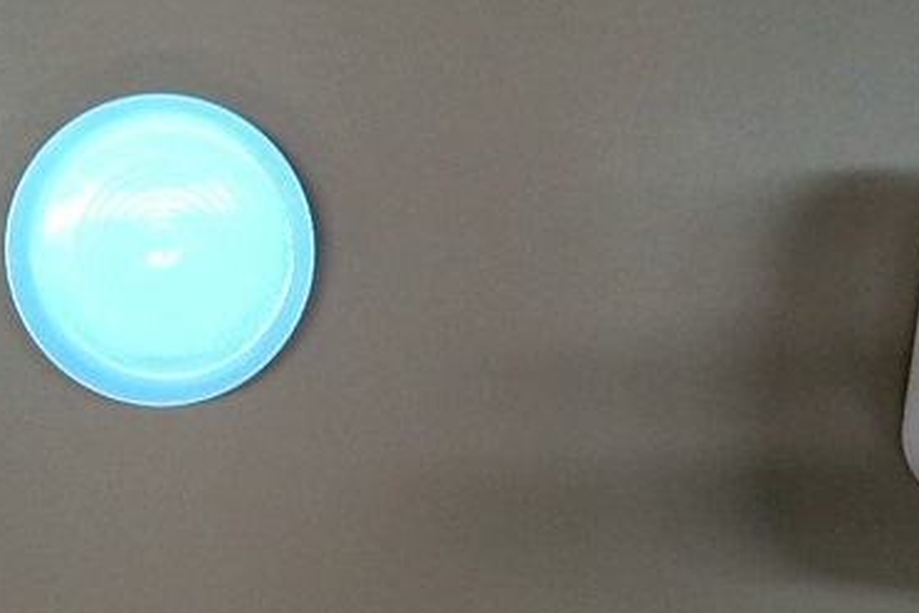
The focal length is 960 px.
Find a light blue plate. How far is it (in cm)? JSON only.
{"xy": [159, 255], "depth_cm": 58.1}
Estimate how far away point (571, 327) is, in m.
0.589
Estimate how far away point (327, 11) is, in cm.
57.9
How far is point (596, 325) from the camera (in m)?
0.589
